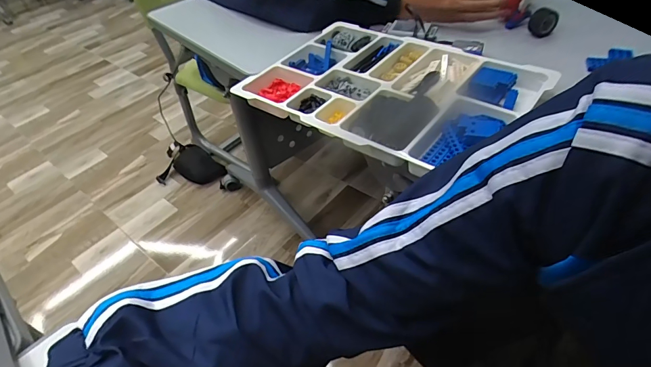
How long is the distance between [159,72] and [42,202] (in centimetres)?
74.1

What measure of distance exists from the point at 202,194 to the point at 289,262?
406 millimetres

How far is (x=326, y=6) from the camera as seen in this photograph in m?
0.722

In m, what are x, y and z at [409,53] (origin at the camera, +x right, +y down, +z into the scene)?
(0.133, -0.207, 0.618)

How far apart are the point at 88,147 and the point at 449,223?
1.734m

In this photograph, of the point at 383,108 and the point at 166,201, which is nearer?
the point at 383,108

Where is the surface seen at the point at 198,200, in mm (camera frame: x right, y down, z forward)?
(-432, 59, 1324)

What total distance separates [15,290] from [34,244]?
0.170 meters

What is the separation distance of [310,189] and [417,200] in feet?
3.304

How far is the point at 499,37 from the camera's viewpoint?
2.104 ft

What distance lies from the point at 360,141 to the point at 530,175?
26.4 centimetres

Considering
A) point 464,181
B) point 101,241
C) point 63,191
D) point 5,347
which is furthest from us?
point 63,191

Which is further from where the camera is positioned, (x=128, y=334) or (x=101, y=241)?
(x=101, y=241)

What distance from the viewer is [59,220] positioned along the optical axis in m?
1.293

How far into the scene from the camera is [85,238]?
4.120 ft

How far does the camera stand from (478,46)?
0.621 meters

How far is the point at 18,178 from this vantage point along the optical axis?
4.717 ft

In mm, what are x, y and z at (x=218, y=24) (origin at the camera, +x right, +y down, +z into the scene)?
(-215, -320, 785)

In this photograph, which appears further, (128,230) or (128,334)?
(128,230)

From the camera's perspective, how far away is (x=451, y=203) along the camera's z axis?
258 millimetres

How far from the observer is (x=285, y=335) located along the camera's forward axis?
0.995ft

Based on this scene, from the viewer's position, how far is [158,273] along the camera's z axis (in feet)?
3.738

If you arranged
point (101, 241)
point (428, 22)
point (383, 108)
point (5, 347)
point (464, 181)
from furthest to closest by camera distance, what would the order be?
point (101, 241) > point (428, 22) > point (383, 108) > point (5, 347) > point (464, 181)
